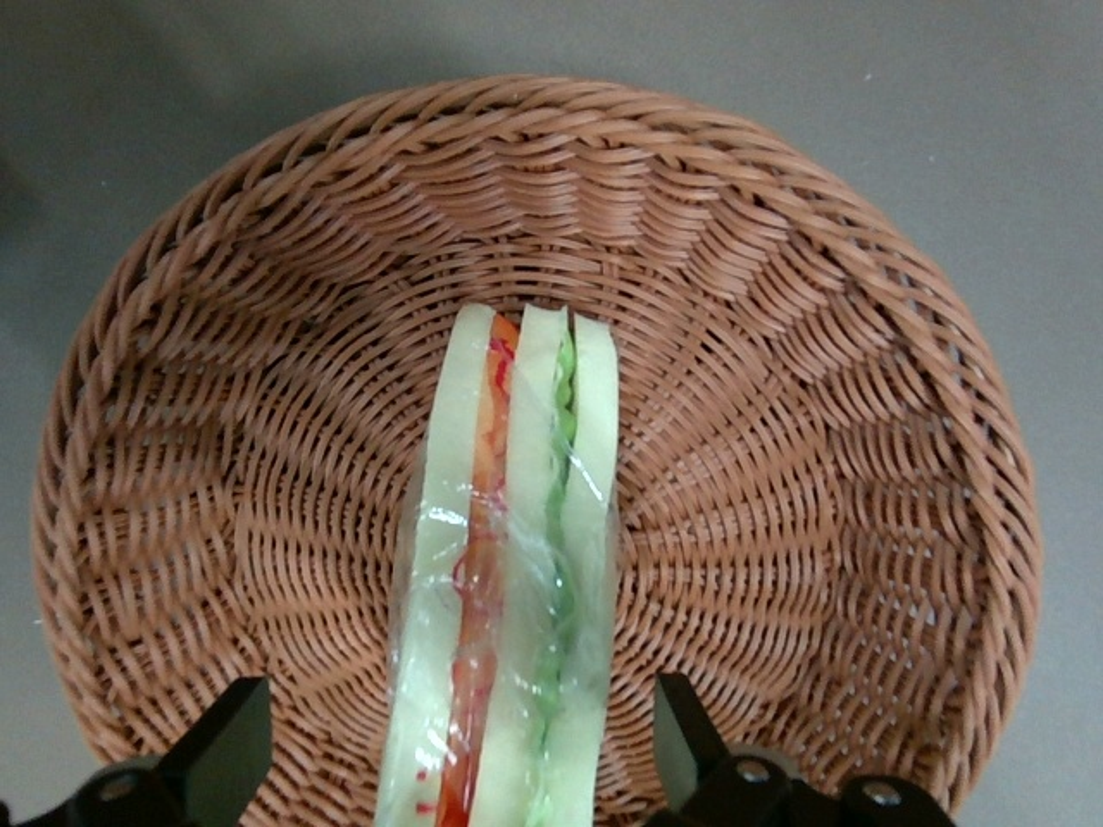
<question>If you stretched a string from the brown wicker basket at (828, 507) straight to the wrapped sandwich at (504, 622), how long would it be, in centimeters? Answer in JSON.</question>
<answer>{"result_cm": 11.8}</answer>
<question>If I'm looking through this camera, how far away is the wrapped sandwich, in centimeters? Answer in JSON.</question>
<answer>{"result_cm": 17.4}</answer>
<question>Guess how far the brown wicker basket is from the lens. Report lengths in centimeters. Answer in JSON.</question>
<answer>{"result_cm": 22.3}</answer>
